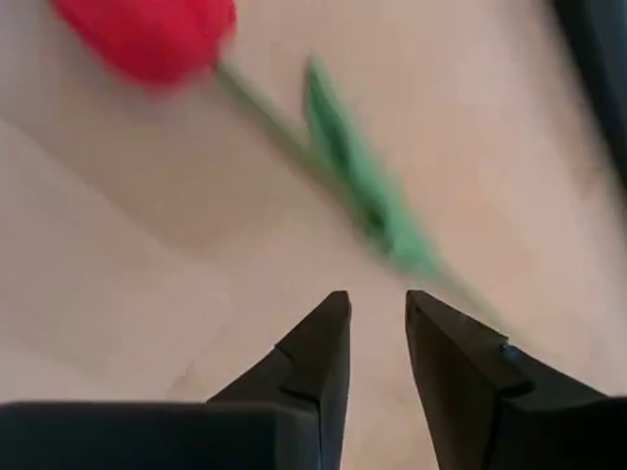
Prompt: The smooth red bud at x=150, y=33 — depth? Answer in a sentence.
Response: The depth is 3.7 inches.

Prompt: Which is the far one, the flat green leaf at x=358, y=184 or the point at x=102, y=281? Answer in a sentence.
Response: The flat green leaf at x=358, y=184, it's more distant.

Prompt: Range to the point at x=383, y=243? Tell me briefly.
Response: Looks like 6.3 inches.

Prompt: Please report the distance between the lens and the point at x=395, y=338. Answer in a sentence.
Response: It's about 7.0 inches away.

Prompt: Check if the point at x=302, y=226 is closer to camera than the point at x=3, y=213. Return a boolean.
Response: False

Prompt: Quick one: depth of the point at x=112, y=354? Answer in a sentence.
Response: The depth is 5.2 inches.

